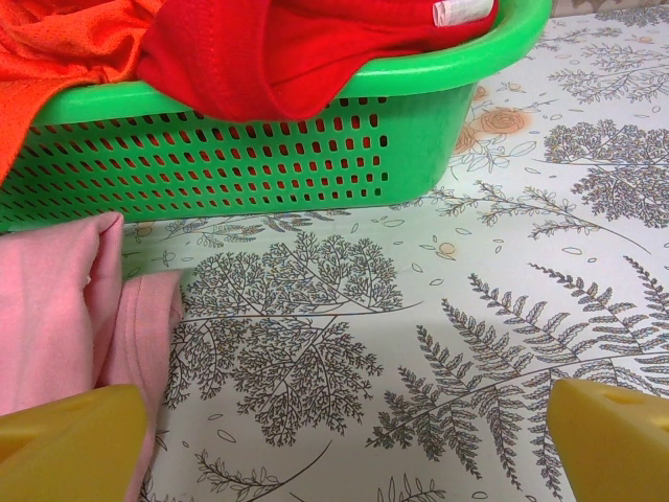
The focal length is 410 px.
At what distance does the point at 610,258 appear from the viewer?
189 mm

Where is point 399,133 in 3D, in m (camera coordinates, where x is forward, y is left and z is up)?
(0.172, -0.026, 0.050)

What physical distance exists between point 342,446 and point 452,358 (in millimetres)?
56

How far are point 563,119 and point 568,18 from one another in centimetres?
15.3

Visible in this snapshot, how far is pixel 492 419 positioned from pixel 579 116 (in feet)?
0.680

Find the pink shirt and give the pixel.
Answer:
(63,314)

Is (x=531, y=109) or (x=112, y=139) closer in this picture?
(x=112, y=139)

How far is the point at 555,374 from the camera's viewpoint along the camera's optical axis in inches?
6.25

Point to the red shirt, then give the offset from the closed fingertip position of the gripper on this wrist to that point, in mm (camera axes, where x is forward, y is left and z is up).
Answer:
(303,52), offset (29, 12, 95)

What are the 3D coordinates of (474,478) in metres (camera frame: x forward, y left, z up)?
(0.140, -0.047, -0.079)

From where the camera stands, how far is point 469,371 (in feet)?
0.538

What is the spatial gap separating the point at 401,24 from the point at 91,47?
0.349 feet

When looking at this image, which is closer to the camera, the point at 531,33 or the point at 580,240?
the point at 531,33

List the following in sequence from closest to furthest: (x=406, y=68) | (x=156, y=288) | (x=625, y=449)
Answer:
(x=625, y=449) < (x=406, y=68) < (x=156, y=288)

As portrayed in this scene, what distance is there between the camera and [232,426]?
0.162 meters

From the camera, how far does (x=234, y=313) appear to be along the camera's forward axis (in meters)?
0.196

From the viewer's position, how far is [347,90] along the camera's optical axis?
5.28 inches

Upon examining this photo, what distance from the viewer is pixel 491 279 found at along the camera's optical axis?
0.190m

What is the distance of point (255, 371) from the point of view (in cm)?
17.5
